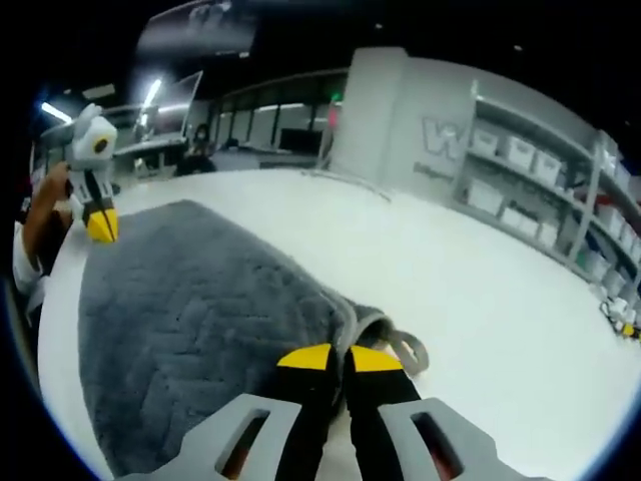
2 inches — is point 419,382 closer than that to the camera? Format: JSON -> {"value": false}
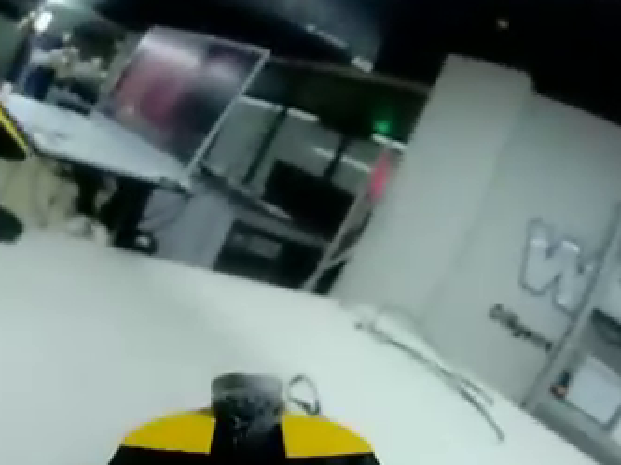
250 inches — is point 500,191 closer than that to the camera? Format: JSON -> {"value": true}
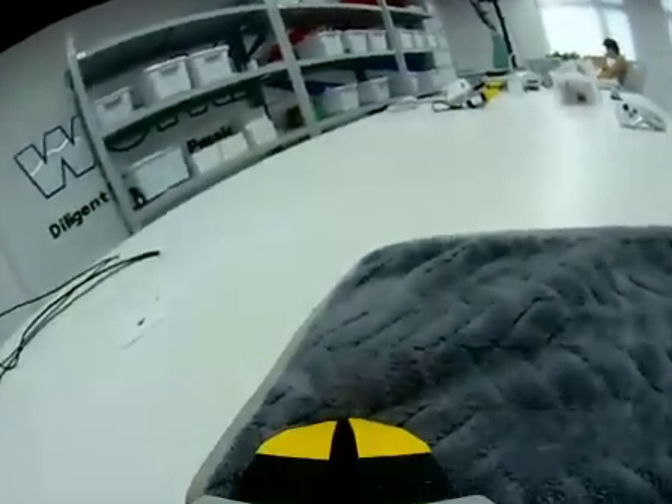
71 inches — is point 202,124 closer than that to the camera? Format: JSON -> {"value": false}
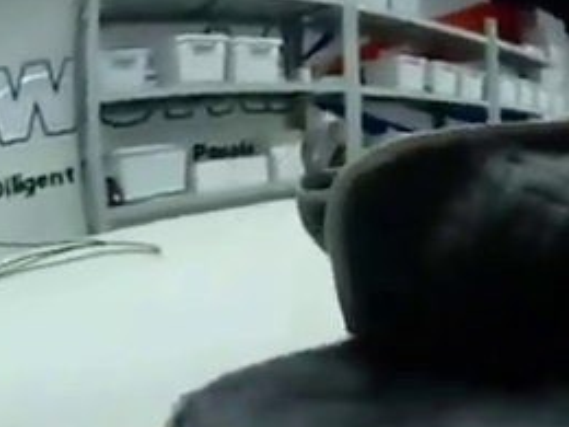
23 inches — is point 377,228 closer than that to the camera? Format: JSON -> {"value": true}
